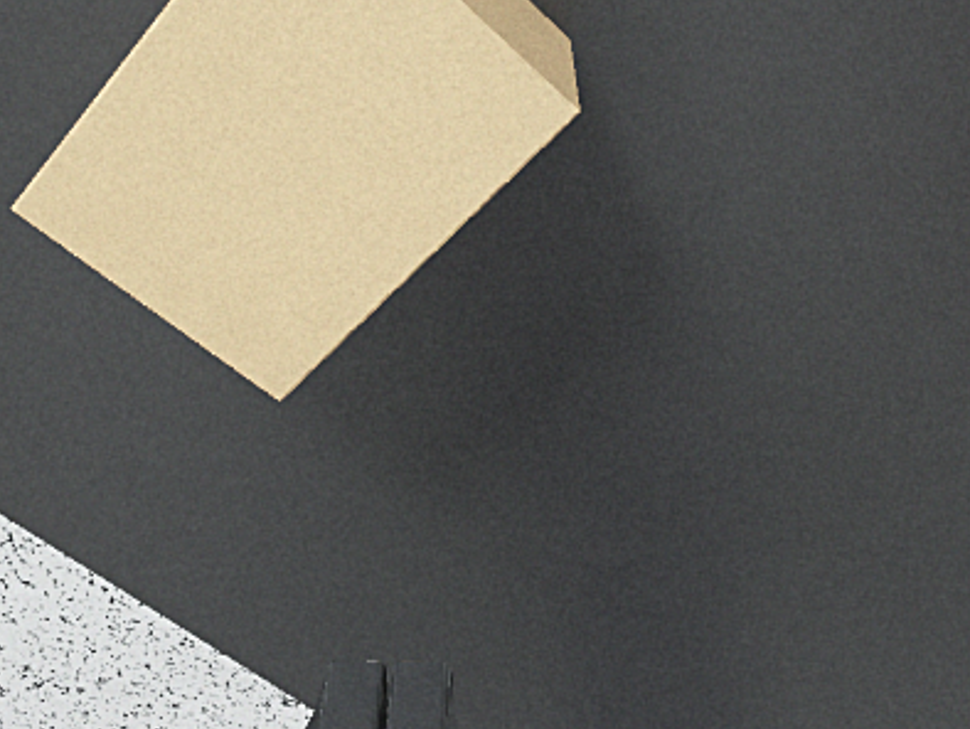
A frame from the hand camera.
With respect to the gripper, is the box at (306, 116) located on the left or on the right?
left
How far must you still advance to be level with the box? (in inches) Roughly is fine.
4
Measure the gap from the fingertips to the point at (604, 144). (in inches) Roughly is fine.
6
